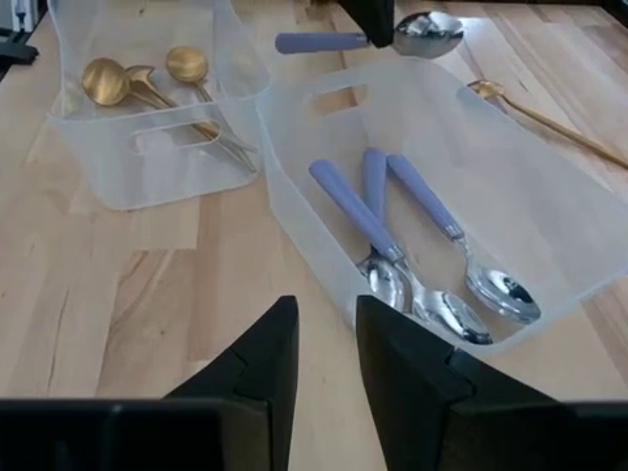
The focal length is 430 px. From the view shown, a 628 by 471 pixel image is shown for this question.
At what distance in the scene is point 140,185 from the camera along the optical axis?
29.3cm

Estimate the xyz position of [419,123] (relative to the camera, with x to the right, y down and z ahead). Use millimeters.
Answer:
(96, -102, 392)

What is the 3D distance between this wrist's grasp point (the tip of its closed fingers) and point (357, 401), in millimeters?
145

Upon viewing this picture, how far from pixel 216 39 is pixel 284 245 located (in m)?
0.291

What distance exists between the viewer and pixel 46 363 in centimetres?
22.9

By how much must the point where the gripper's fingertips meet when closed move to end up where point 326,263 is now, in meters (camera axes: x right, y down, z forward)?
(0.002, -0.001, 0.160)

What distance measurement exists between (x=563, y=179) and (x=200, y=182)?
249mm

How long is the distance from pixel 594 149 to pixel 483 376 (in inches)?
16.61

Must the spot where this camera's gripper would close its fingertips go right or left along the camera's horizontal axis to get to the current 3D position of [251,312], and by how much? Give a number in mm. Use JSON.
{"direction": "left", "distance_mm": 45}

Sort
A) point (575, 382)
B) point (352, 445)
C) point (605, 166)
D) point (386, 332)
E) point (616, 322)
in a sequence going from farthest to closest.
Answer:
point (605, 166) > point (616, 322) > point (575, 382) > point (352, 445) > point (386, 332)

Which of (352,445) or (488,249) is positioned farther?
(488,249)

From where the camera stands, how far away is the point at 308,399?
9.12 inches

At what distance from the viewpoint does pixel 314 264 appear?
0.934 feet

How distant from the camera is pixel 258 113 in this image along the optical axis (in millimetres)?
290

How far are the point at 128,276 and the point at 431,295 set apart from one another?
0.193 m

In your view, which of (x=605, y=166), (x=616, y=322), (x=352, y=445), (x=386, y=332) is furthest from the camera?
(x=605, y=166)

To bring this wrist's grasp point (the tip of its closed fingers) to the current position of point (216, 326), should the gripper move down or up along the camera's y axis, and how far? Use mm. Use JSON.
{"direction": "down", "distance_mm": 36}

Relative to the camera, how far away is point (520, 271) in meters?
0.303

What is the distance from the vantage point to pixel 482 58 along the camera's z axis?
1.648 feet

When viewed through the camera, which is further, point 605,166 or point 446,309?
point 605,166

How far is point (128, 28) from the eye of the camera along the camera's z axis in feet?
1.568

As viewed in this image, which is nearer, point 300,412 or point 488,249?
point 300,412

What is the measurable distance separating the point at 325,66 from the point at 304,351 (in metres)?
0.329

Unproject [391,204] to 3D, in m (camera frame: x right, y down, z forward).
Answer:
(0.060, -0.024, 0.330)

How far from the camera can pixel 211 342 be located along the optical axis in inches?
9.72

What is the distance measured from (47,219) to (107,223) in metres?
0.043

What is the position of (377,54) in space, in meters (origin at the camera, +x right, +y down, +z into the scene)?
(0.072, -0.207, 0.487)
